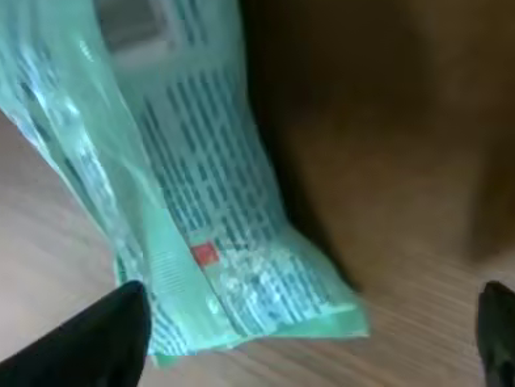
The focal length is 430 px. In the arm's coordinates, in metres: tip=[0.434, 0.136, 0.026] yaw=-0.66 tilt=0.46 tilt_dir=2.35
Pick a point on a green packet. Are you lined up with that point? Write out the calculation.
Green packet: pixel (93, 28)
Where the gripper would land: (357, 234)
Offset right in the picture: about -0.044 m
Offset up in the picture: about 0.058 m
Picture right, in the arm's axes = (cos(yaw), sin(yaw)) = (cos(-0.66), sin(-0.66)) = (0.790, -0.613)
Picture up, in the arm's axes = (-sin(yaw), cos(yaw)) = (0.613, 0.790)
Move = offset right * picture right + offset up * picture up = -0.044 * (0.790, -0.613) + 0.058 * (0.613, 0.790) = (0.001, 0.073) m
New position = tip + move = (0.434, 0.136) + (0.001, 0.073) = (0.435, 0.209) m
Distance to move = sqrt(0.001^2 + 0.073^2) = 0.073 m
Lined up (within 0.02 m)? 0.073 >= 0.02, so no
